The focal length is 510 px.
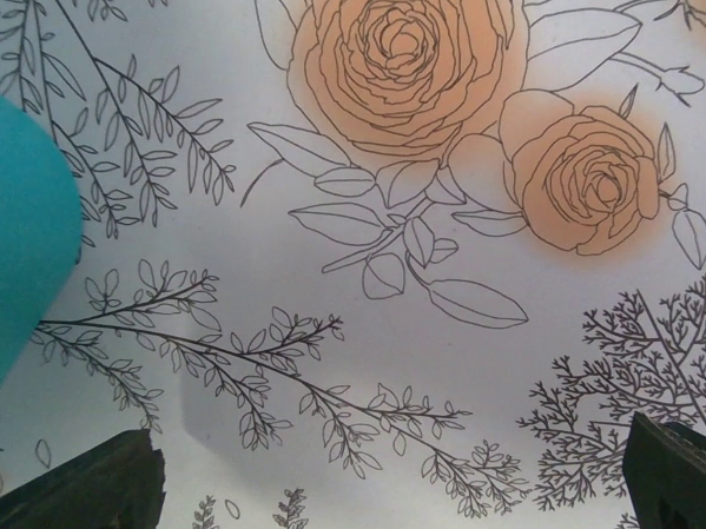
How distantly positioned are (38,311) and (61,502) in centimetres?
4.7

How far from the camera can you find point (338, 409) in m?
0.105

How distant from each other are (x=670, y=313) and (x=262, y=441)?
8.7 centimetres

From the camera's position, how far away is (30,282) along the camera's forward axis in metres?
0.105

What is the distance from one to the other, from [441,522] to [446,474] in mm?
12

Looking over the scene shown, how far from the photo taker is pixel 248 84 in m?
0.094

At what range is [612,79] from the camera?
0.086m

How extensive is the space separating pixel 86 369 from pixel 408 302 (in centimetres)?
6.9

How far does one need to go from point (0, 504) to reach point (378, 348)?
2.47 inches

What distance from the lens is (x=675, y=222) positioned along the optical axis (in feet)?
0.296

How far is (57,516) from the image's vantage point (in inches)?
2.82

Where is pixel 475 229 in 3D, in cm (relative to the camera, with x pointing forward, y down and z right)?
(9.4, -0.7, 2.3)

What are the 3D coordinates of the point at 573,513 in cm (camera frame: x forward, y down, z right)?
(10.5, 5.4, 4.8)

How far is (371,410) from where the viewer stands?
105 millimetres

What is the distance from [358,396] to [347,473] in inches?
0.72

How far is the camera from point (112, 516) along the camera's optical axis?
0.275 ft

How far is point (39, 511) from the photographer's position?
0.069 meters

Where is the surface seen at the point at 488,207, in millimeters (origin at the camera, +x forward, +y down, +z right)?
(93, -11, 26)
